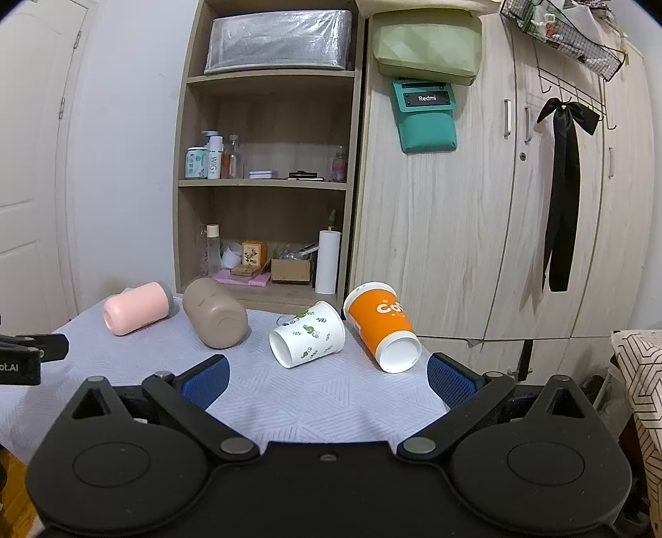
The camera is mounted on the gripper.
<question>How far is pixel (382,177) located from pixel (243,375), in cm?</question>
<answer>52.6 cm</answer>
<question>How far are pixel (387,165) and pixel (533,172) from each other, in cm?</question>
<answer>39.8 cm</answer>
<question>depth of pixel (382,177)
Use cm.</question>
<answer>66.6 cm</answer>
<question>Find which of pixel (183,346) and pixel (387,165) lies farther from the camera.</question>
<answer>pixel (387,165)</answer>
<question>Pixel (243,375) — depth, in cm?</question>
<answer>35.5 cm</answer>
